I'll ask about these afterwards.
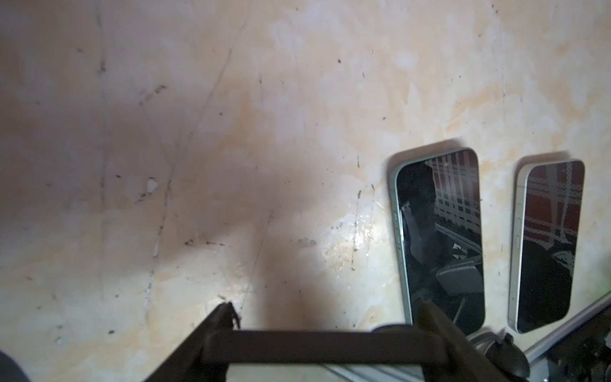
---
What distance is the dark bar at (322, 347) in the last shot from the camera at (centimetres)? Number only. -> 6.8
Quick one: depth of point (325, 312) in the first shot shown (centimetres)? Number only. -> 17.1
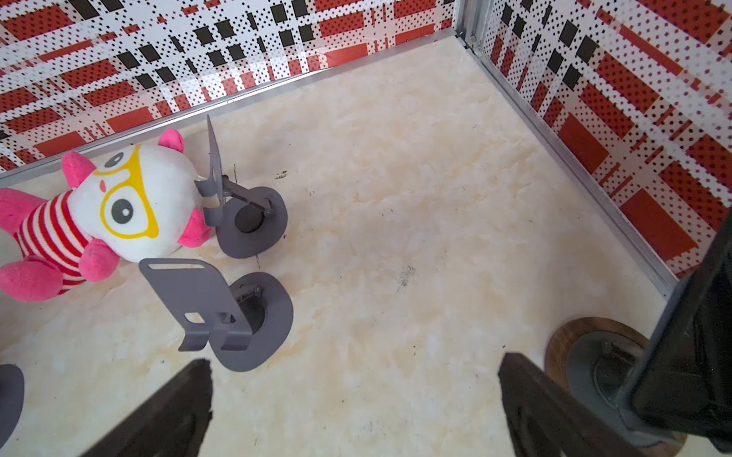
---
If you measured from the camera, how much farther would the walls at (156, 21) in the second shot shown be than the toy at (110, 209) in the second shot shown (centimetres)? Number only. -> 9.4
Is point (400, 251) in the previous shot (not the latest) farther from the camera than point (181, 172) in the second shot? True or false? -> false
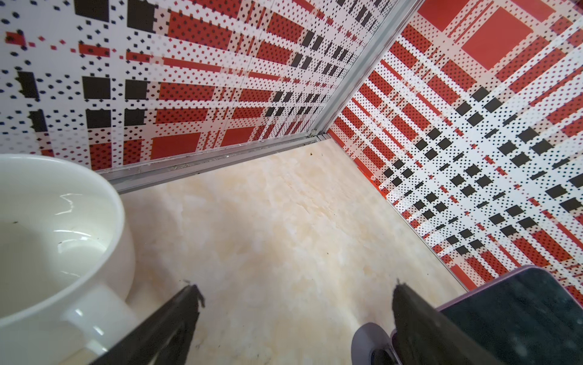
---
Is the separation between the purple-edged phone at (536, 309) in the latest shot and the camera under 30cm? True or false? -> true
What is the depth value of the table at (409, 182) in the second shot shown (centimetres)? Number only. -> 34.0
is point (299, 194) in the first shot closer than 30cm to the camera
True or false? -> true
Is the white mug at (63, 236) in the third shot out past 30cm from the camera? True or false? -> false
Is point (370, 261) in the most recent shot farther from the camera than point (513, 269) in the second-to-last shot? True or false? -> true
